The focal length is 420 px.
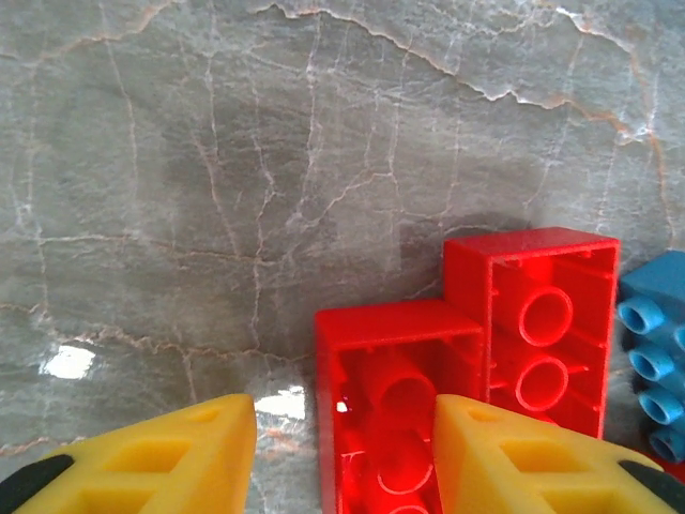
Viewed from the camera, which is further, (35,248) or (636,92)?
(636,92)

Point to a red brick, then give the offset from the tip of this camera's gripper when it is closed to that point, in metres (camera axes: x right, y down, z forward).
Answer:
(380,375), offset (0.008, -0.010, -0.007)

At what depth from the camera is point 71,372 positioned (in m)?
0.092

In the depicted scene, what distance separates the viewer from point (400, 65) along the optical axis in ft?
0.305

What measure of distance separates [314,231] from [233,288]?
0.022 meters

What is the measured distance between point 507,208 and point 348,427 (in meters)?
0.066

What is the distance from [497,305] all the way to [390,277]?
2.6 centimetres

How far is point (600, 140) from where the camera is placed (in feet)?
0.355

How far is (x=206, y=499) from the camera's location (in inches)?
2.49

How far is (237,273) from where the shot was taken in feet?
0.313

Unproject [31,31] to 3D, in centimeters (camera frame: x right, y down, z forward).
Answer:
(-5.7, -4.2, 7.7)

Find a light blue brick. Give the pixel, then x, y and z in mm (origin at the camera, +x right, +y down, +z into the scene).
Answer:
(653, 353), at (88, 27, 116)

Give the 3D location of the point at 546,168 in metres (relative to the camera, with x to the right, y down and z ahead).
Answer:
(0.053, -0.023, 0.106)

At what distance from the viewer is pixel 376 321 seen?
93 millimetres

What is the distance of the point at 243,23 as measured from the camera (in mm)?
85

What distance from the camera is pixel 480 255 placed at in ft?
0.284

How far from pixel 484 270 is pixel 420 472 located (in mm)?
46

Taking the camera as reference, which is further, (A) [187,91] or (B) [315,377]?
(B) [315,377]
